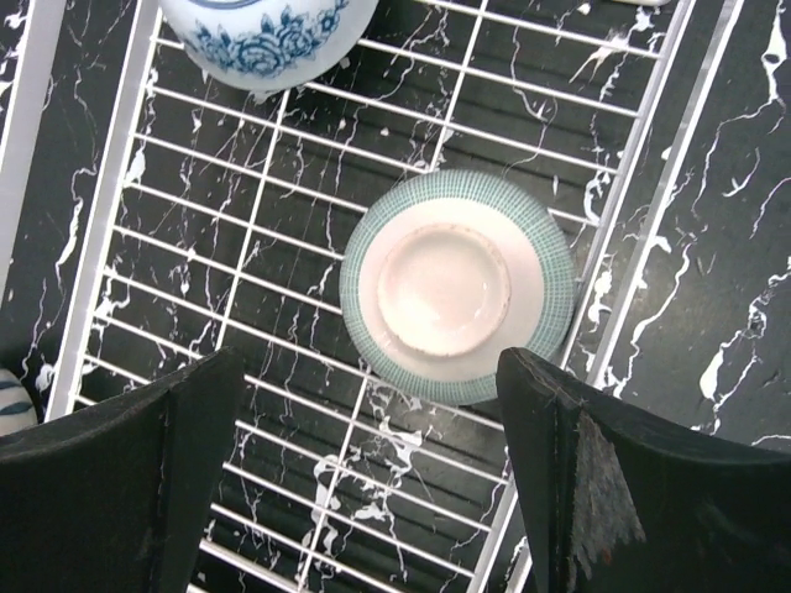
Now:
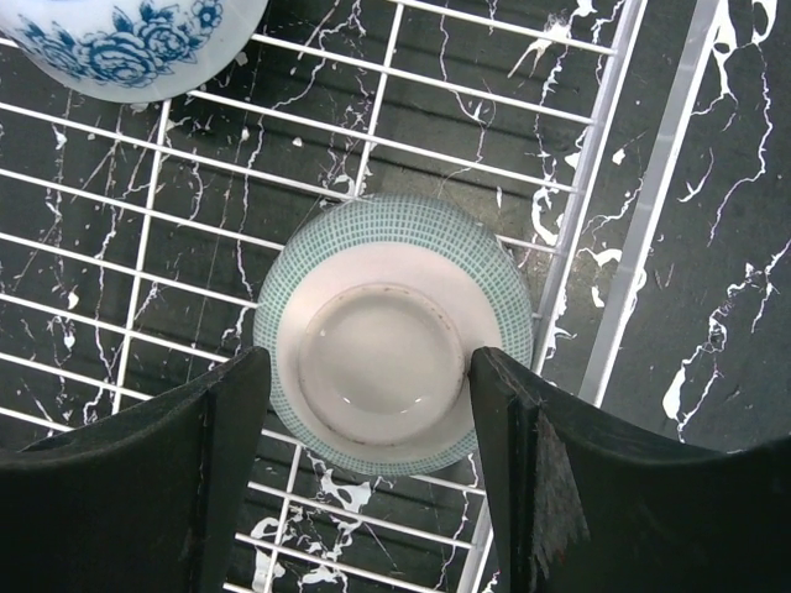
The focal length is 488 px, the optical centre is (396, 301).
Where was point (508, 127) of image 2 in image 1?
[567, 125]
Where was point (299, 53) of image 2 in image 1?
[394, 56]
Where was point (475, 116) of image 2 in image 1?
[538, 115]
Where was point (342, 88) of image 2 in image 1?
[426, 88]
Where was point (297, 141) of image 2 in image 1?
[384, 131]
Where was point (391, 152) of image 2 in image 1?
[463, 140]
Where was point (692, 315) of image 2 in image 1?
[732, 302]
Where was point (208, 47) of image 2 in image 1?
[324, 47]
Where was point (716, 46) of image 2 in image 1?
[766, 57]
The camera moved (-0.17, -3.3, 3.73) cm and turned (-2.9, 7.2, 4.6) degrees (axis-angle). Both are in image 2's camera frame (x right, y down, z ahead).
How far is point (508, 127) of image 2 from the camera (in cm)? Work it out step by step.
In image 1: (567, 125)
Lens distortion: small
With the camera's turn undone = (567, 125) rotated by (2.9, -7.2, -4.6) degrees = (488, 92)
Disparity in y = 92 − 127 = -35 px
Pixels from centre = 92 − 301 = -209 px
Depth = (focal length × move down − pixels from centre × move ahead) ÷ disparity = (488 × (-3.3) − (-209) × 3.73) ÷ (-35) = (-1610.4 − (-779.57)) ÷ (-35) = -830.83 ÷ (-35) = 23.7 cm
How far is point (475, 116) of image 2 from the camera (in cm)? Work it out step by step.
In image 1: (538, 115)
Lens distortion: small
With the camera's turn undone = (538, 115) rotated by (2.9, -7.2, -4.6) degrees = (460, 83)
Disparity in y = 83 − 116 = -33 px
Pixels from centre = 83 − 301 = -218 px
Depth = (focal length × move down − pixels from centre × move ahead) ÷ disparity = (488 × (-3.3) − (-218) × 3.73) ÷ (-33) = (-1610.4 − (-813.14)) ÷ (-33) = -797.26 ÷ (-33) = 24.2 cm
